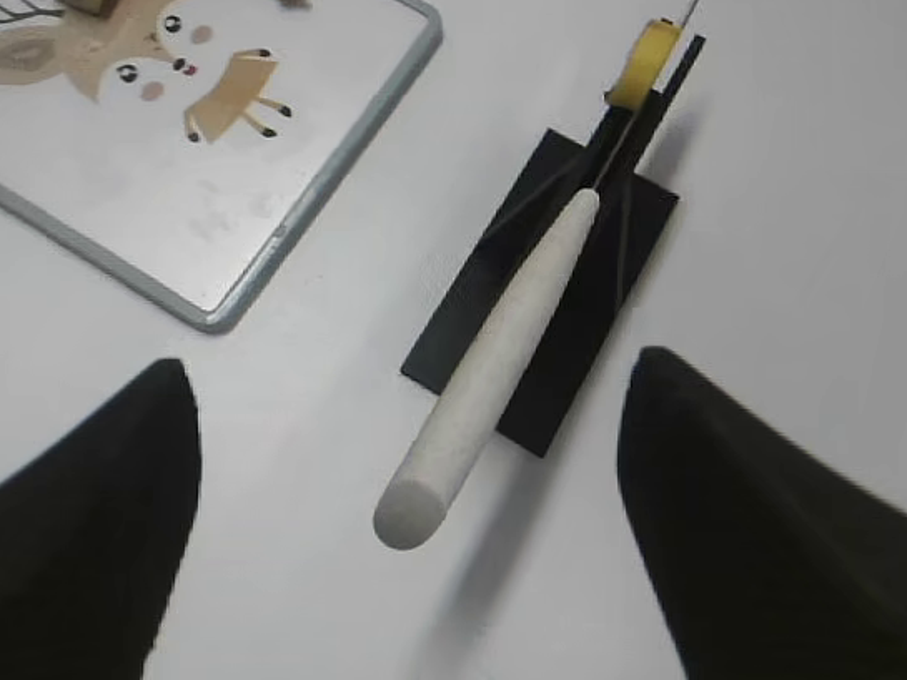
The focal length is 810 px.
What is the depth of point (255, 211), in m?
0.413
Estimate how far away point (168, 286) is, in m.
0.397
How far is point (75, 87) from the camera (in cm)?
43.6
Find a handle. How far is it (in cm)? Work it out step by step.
Position in the image: (503, 364)
Opposite edges: (390, 548), (590, 193)
Size in pixels = sqrt((590 - 390)^2 + (548 - 193)^2) = 407 px
Actual size ≈ 13.2 cm
Depth = focal length * actual size / size in pixels = 810 * 13.2 / 407 = 26.3 cm
